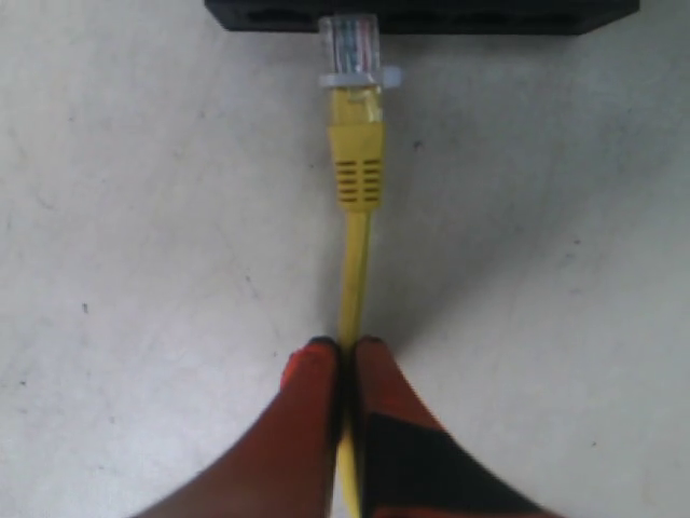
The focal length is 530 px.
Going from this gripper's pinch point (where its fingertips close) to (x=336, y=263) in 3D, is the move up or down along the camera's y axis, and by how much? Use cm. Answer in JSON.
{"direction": "up", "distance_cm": 2.5}

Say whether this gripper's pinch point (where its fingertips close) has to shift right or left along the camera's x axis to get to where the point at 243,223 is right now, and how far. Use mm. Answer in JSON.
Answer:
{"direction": "left", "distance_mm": 25}

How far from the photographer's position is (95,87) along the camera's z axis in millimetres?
121

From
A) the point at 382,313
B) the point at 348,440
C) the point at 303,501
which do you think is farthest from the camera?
the point at 382,313

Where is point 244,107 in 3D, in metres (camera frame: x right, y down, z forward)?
(-0.023, -0.029, 0.122)

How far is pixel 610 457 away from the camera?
0.139 metres

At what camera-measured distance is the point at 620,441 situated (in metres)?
0.138

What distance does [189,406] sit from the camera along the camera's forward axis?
0.133 m

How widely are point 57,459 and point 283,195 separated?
87 millimetres

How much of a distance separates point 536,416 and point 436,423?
0.217 ft

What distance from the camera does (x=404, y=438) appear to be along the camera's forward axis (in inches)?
3.04

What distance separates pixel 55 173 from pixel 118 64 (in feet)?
0.095

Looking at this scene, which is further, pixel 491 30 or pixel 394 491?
pixel 491 30

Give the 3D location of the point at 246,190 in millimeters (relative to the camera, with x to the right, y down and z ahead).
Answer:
(-23, -10, 125)

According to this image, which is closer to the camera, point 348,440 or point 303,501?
point 303,501

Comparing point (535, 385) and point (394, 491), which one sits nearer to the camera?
point (394, 491)

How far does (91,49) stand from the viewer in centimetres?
11.9

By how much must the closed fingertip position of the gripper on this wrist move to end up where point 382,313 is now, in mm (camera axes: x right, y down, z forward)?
(8, -13, 11)

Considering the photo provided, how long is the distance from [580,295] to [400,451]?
0.078 meters

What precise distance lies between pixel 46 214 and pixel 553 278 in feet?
0.399

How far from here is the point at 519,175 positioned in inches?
4.98

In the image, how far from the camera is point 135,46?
0.392 ft

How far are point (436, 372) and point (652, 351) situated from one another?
0.055 m

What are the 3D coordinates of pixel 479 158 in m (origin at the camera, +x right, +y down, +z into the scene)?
(0.032, -0.018, 0.126)

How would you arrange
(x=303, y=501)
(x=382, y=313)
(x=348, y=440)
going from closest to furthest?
1. (x=303, y=501)
2. (x=348, y=440)
3. (x=382, y=313)

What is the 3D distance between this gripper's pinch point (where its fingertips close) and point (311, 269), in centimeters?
2.7

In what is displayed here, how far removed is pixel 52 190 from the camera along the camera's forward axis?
0.124 meters
